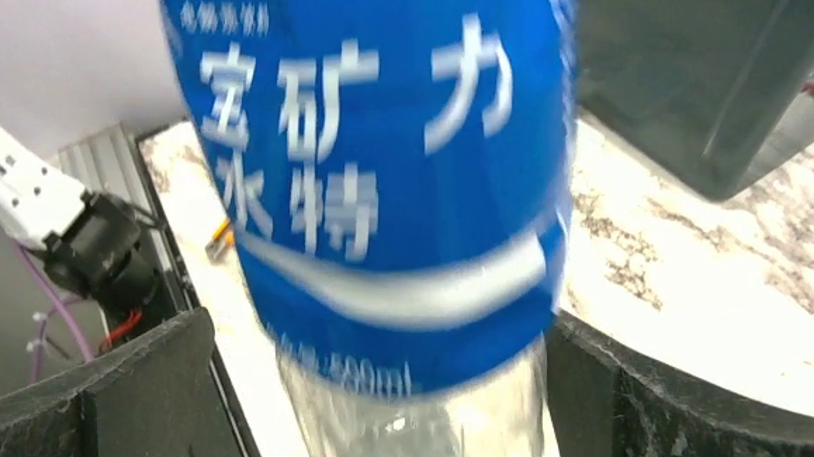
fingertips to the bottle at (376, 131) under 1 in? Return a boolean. false
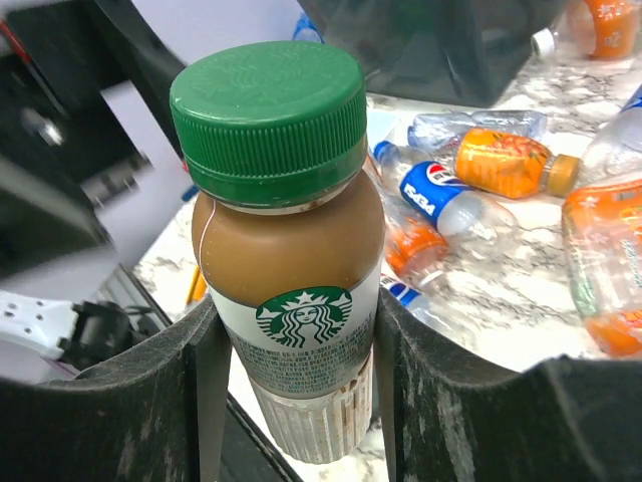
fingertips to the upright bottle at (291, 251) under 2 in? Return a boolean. false
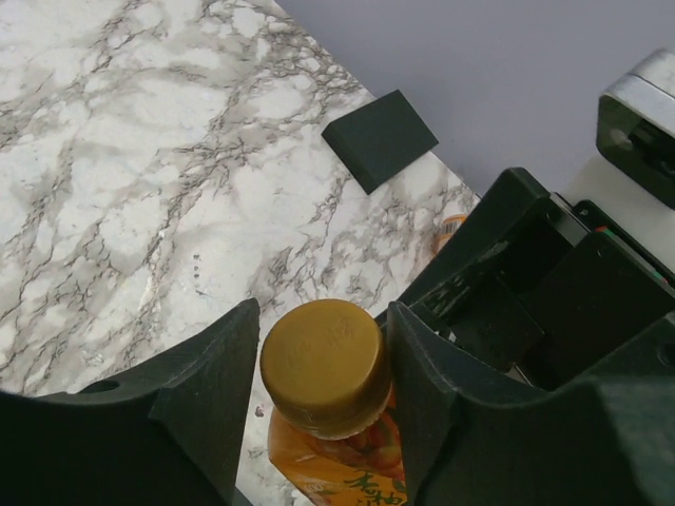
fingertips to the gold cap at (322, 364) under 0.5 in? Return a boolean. false
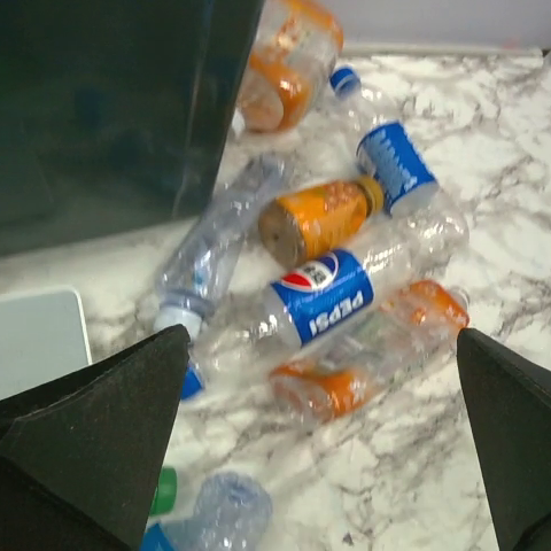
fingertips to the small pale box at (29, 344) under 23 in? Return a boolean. true
